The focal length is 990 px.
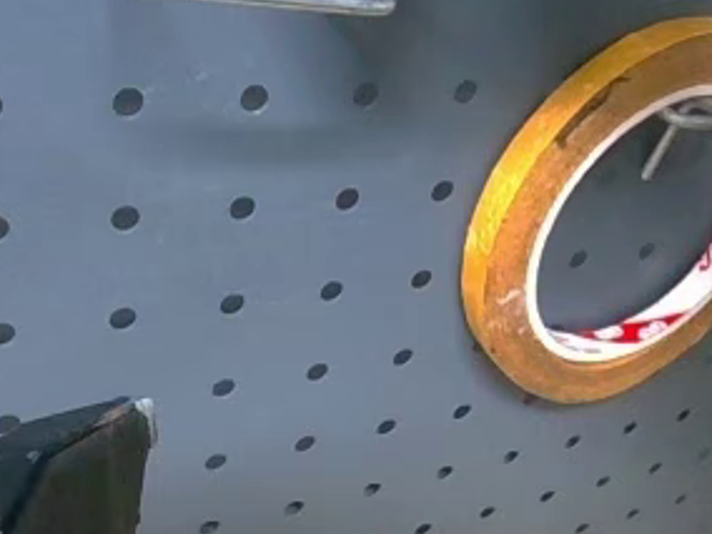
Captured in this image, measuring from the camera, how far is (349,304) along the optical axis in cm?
24.3

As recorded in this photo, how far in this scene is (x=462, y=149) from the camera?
230mm

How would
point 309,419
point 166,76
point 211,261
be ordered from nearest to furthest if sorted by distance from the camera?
point 166,76, point 211,261, point 309,419

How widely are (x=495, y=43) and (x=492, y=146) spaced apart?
0.084 feet

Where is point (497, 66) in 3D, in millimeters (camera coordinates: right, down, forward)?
(31, -44, 221)

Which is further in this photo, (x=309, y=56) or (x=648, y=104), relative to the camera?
(x=648, y=104)

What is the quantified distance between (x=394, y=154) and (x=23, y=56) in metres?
0.081

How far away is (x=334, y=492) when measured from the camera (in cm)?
28.0

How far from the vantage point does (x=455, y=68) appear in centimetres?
21.7

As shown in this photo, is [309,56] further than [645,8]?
No

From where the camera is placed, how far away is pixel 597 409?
313 mm

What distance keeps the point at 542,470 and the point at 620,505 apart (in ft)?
0.178

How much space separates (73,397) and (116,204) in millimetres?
49

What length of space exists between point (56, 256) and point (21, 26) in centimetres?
4.7

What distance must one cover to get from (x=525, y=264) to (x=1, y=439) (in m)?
0.176

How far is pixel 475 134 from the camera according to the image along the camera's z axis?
22.9 centimetres

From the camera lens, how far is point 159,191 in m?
0.203

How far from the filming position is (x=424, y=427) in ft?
0.919

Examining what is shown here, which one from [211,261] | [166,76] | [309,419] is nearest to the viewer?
[166,76]

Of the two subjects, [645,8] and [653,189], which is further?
[653,189]

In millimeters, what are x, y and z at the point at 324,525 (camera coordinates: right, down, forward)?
(-9, 76, 286)

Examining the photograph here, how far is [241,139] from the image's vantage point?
0.671 feet

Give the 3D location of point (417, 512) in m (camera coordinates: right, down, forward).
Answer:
(0.019, 0.077, 0.303)
